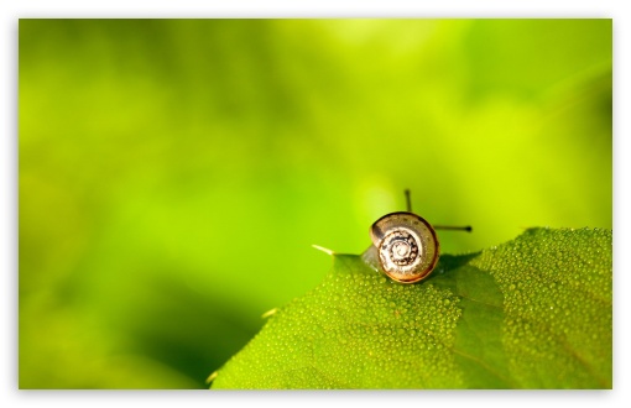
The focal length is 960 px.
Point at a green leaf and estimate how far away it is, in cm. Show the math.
Pixel: (449, 322)
Edge pixels: (215, 374), (609, 299)
Size in the image = sqrt((609 - 215)^2 + (374 - 299)^2) = 401 px
Actual size ≈ 4.1 cm
Distance from the camera = focal length * actual size / size in the image = 960 * 4.1 / 401 = 9.8 cm
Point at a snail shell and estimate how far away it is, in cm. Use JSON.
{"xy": [405, 246], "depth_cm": 10.0}
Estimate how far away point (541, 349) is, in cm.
9.6
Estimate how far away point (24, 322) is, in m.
0.106
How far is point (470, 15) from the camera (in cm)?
10.7
